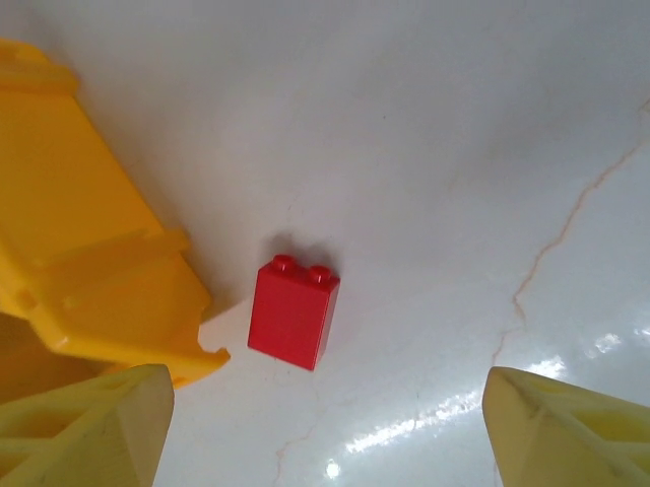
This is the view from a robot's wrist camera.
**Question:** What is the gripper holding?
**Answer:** The gripper isn't holding anything.

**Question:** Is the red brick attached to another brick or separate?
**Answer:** Separate, on its own

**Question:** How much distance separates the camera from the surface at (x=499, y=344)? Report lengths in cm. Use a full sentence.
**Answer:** In camera coordinates, the surface at (x=499, y=344) has a depth of 15.5 cm.

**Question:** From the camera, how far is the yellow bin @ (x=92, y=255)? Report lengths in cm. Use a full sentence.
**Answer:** The camera's distance to the yellow bin @ (x=92, y=255) comes out to 14.5 cm.

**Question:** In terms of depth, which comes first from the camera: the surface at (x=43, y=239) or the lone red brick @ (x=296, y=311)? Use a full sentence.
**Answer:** Comparing the surface at (x=43, y=239) and the lone red brick @ (x=296, y=311), the smaller distance from the camera belongs to the surface at (x=43, y=239).

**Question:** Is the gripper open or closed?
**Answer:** The gripper is open.

